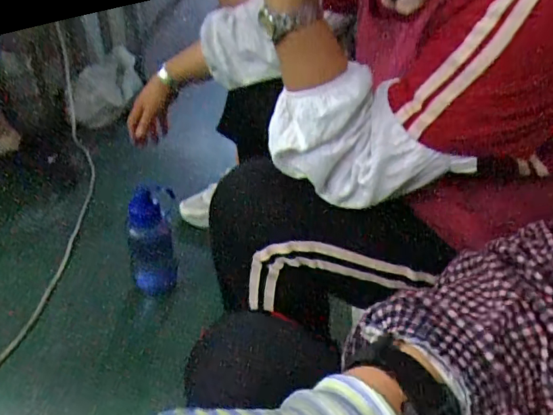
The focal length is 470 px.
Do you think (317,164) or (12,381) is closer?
(317,164)

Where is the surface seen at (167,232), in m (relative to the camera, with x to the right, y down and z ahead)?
(-0.214, 0.050, 0.934)

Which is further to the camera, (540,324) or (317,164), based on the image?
(317,164)

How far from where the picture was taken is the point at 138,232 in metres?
0.91

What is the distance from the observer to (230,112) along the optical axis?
3.130 feet

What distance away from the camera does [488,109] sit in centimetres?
42.5

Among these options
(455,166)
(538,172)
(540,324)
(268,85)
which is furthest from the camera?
(268,85)

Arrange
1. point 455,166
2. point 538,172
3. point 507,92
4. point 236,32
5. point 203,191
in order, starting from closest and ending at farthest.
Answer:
point 507,92 < point 455,166 < point 538,172 < point 236,32 < point 203,191

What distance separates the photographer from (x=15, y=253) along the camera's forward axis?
1.03m

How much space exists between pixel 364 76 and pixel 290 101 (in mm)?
79

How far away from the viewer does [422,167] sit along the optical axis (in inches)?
17.60

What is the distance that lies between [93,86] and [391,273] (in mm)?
1320

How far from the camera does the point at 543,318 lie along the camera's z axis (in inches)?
10.19

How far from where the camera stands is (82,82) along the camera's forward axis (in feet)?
5.02

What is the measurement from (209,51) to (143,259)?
0.43 meters

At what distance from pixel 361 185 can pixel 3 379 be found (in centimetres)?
76.4

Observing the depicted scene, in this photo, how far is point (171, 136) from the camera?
1.04 m

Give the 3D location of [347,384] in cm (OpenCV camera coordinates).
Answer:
(3.2, 8.0, 21.4)

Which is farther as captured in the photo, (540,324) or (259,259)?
(259,259)

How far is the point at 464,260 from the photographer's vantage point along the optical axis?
0.31 metres

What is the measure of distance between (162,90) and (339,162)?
0.57m

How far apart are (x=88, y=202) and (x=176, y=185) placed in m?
0.21

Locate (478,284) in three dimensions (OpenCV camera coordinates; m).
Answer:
(0.124, 0.047, 0.289)
